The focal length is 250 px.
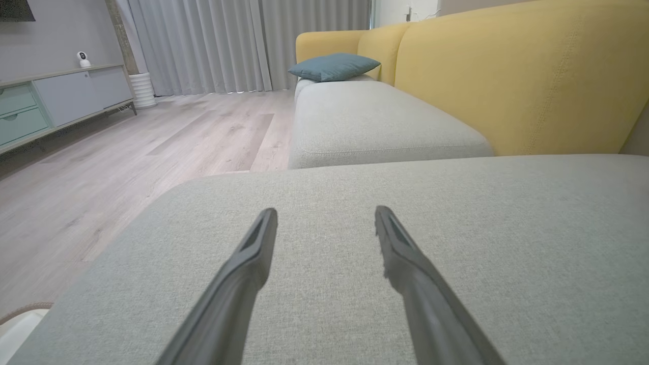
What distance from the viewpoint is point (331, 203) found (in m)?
0.346

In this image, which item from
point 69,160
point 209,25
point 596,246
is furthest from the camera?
point 209,25

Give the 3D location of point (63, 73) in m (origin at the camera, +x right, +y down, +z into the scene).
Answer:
(-1.907, -0.805, 1.743)

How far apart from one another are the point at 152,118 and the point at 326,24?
236.4 cm

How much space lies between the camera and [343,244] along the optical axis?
0.273 m

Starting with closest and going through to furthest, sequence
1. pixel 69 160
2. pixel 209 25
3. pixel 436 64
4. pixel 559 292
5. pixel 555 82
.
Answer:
pixel 559 292 → pixel 555 82 → pixel 436 64 → pixel 69 160 → pixel 209 25

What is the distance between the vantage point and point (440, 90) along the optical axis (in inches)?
39.49

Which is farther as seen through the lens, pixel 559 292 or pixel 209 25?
pixel 209 25

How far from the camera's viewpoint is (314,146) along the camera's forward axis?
65.6 centimetres

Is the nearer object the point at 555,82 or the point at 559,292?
the point at 559,292

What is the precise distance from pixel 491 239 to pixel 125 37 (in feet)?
11.922

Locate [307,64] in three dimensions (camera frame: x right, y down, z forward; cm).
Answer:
(-11.4, -80.6, 172.3)

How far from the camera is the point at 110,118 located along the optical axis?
2450 mm

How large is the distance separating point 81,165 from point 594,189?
218.6 cm

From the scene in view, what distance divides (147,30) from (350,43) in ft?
8.607

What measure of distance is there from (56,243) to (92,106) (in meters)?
1.703

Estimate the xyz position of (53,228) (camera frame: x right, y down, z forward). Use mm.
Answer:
(-1084, 182, 932)

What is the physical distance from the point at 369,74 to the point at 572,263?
1839 millimetres

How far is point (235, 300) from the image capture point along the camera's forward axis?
0.065 metres

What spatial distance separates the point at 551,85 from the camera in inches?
21.73

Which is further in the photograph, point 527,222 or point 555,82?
point 555,82

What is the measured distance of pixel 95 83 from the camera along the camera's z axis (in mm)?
2036

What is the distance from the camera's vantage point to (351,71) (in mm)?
1637
